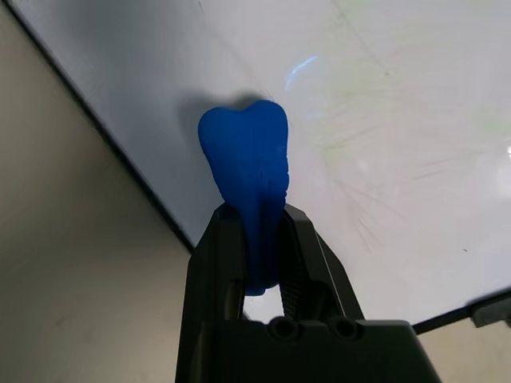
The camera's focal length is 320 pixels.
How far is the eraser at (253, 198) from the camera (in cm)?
12.1
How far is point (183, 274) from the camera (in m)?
0.169
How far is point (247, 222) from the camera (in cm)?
11.5
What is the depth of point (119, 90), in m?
0.136
